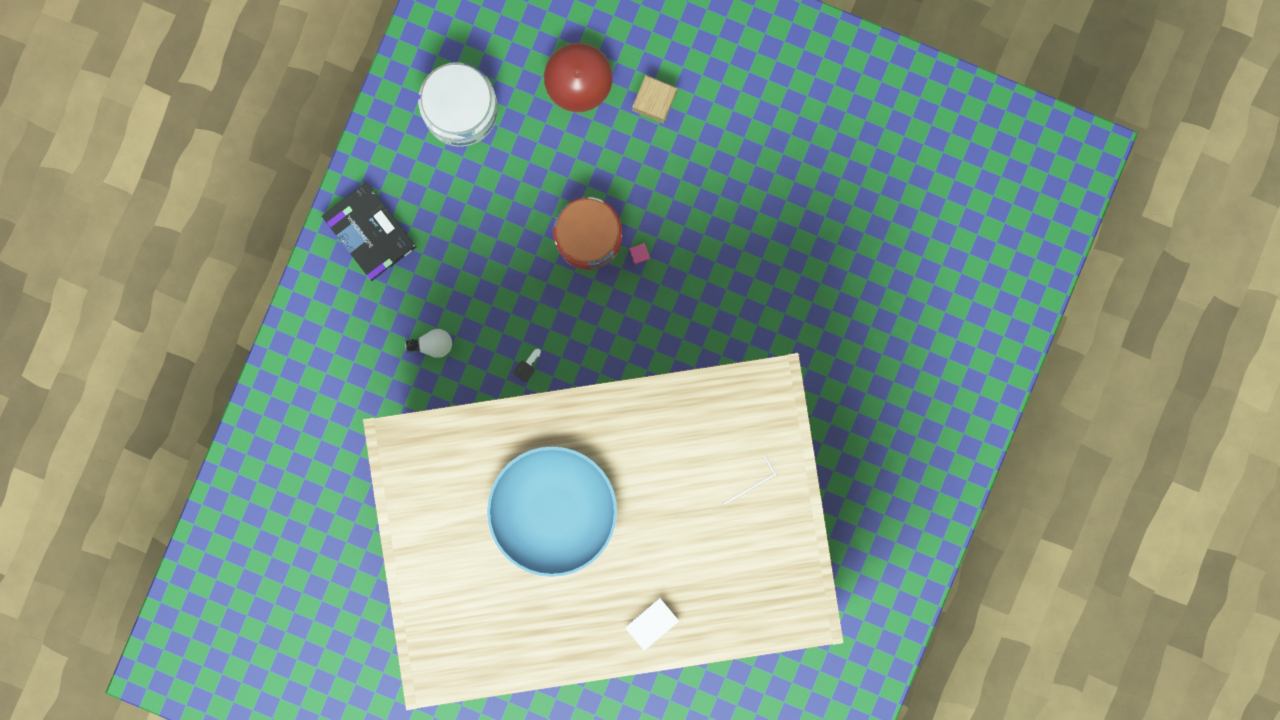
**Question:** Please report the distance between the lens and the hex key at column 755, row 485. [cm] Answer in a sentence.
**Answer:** The scene depth at the hex key at column 755, row 485 is 332 centimeters.

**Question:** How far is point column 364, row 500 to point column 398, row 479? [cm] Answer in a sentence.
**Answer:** Point column 364, row 500 and point column 398, row 479 are 57 centimeters apart.

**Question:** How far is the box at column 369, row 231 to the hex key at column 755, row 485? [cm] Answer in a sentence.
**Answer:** The real-world distance between the box at column 369, row 231 and the hex key at column 755, row 485 is approximately 75 centimeters.

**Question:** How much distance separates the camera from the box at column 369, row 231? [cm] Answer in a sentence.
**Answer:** As far as I can tell, the box at column 369, row 231 is 387 centimeters from the camera.

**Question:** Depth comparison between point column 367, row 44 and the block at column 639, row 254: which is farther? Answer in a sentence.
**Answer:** Of point column 367, row 44 and the block at column 639, row 254, the one farther from the camera is point column 367, row 44.

